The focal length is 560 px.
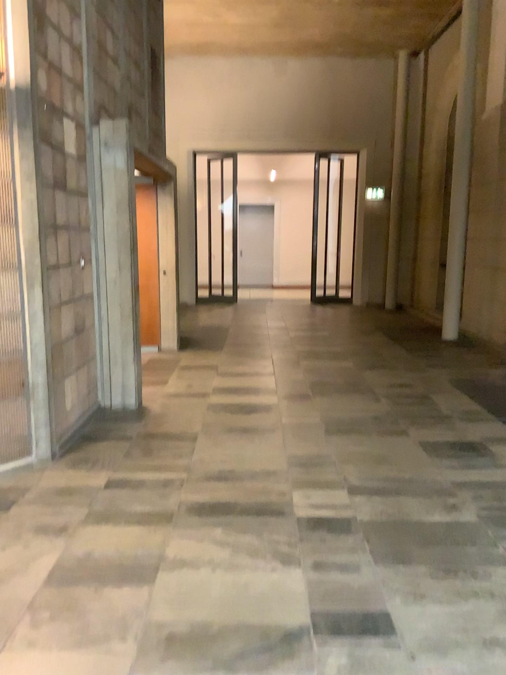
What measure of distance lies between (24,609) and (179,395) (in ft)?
9.59

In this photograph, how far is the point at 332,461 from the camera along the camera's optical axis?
11.5ft

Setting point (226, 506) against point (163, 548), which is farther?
point (226, 506)

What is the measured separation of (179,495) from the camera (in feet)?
9.94

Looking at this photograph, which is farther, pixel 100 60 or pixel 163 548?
pixel 100 60

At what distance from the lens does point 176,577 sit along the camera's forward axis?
2.30 m

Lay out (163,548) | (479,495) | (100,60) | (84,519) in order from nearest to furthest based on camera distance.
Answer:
(163,548) < (84,519) < (479,495) < (100,60)

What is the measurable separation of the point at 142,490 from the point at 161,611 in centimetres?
106

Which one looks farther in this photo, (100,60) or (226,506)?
(100,60)

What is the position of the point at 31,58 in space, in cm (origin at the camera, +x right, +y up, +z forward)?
(-125, 154, 317)

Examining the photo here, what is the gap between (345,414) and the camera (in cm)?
445

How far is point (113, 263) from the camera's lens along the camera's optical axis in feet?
14.6

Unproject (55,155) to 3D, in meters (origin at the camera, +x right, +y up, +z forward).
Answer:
(-1.25, 1.11, 3.55)

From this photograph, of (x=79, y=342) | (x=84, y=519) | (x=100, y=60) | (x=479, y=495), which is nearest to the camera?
(x=84, y=519)

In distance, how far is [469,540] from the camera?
2.59m

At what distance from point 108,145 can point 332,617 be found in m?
3.70

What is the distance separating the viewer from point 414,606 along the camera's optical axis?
2.13 metres

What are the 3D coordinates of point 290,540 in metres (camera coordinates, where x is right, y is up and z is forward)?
(0.17, -0.97, 2.58)

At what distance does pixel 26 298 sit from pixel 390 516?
2343mm

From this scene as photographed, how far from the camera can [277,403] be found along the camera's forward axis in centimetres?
472

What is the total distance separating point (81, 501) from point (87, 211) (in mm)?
2213

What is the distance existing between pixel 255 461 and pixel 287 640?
1.59 m

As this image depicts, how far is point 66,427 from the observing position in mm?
3773
